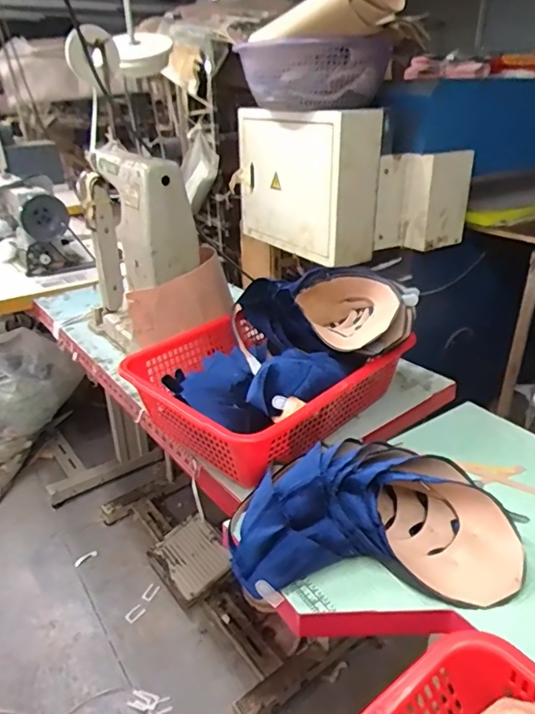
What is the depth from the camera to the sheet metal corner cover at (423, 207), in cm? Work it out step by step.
Edge pixels: (423, 154), (423, 252)
Actual size across the view ≈ 25.9 cm
Size in pixels = 252 - 154 = 98 px
Focal length ≈ 510 px
Depth = focal length · actual size / size in pixels = 510 · 25.9 / 98 = 134.8 cm
